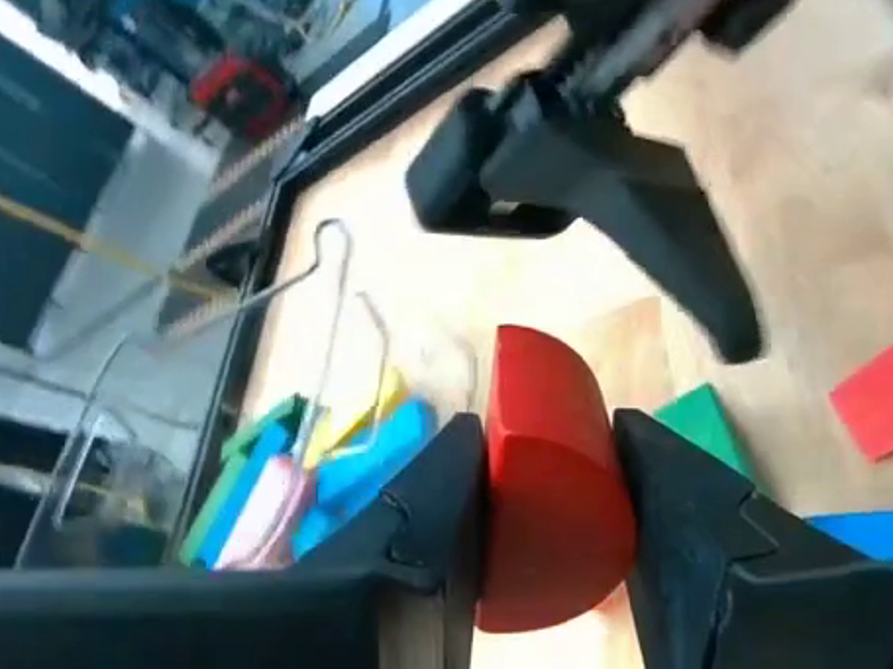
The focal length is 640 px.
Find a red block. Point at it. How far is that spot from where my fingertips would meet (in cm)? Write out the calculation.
Where the fingertips would meet: pixel (537, 454), depth ~ 11.0 cm
Red block: pixel (544, 471), depth ~ 8.4 cm
Ahead = object depth - fingertip depth = 8.4 - 11.0 = -2.6 cm
Right of the fingertips ~ -0.1 cm
Down from the fingertips ~ -0.2 cm
Straight-line distance = sqrt(ahead**2 + right**2 + down**2) = sqrt((-2.6)**2 + (-0.1)**2 + (-0.2)**2) = 2.6 cm
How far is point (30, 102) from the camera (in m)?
3.86
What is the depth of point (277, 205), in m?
0.61
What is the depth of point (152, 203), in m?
3.99
